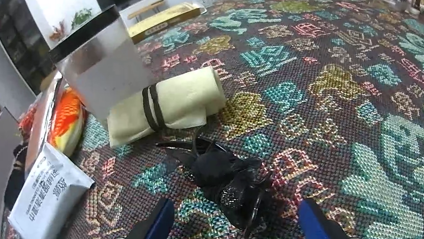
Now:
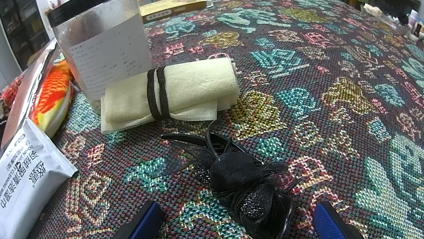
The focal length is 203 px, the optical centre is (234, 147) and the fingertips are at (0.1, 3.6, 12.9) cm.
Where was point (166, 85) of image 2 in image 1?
[159, 100]
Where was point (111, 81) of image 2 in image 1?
[113, 102]
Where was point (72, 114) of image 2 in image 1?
[86, 133]
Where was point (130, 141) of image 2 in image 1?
[136, 151]
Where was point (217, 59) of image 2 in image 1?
[200, 70]
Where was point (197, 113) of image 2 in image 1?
[188, 121]
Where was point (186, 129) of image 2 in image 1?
[182, 135]
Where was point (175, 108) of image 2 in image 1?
[169, 119]
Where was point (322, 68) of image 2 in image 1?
[310, 59]
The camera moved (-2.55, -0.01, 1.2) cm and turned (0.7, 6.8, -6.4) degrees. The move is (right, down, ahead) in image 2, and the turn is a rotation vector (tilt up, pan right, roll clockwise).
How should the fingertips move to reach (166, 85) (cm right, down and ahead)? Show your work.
Match in image 1: (159, 100)
Lens distortion: small
With the camera's turn undone = (159, 100) rotated by (-0.7, -6.8, 6.4) degrees = (137, 90)
Shift in x = 137 − 166 = -29 px
Pixels from centre = 137 − 234 = -97 px
Depth = (focal length × move right − pixels from centre × move ahead) ÷ shift = (203 × (-2.55) − (-97) × 1.2) ÷ (-29) = (-517.65 − (-116.4)) ÷ (-29) = -401.25 ÷ (-29) = 13.8 cm
Right of the camera ≈ -5.0 cm
Down from the camera ≈ -4.6 cm
From the fingertips = (right, down, depth) − fingertips = (-5.0, -4.6, 13.8) − (0.1, 3.6, 12.9) = (-5.1, -8.2, 0.9) cm
Between the fingers? no
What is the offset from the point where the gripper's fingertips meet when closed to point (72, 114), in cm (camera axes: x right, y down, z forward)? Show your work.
Match in image 1: (86, 133)
Lens distortion: too large to triangulate
Depth ≈ 16.8 cm
Right of the camera ≈ -17.8 cm
Down from the camera ≈ -3.6 cm
From the fingertips = (right, down, depth) − fingertips = (-17.8, -3.6, 16.8) − (0.1, 3.6, 12.9) = (-17.9, -7.2, 3.9) cm
Between the fingers? no
